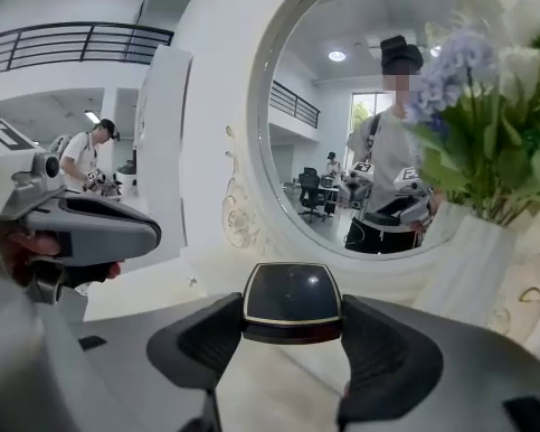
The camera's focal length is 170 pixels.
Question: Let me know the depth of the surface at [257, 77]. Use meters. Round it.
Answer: 0.31

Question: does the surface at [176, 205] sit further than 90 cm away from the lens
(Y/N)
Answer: Y.

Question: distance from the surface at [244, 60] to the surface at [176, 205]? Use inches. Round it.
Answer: 46

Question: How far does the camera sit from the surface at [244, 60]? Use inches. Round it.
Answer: 12

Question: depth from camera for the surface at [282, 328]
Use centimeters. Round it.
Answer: 8

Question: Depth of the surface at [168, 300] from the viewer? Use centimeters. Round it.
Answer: 38

